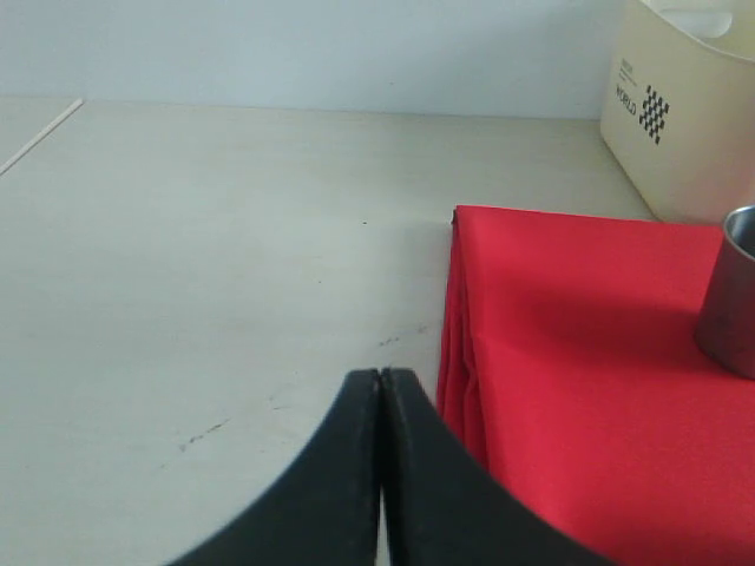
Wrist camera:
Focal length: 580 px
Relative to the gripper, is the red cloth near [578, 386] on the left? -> No
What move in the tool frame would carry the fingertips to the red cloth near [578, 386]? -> 11.0 cm to the right, 10.8 cm down, 17.5 cm forward
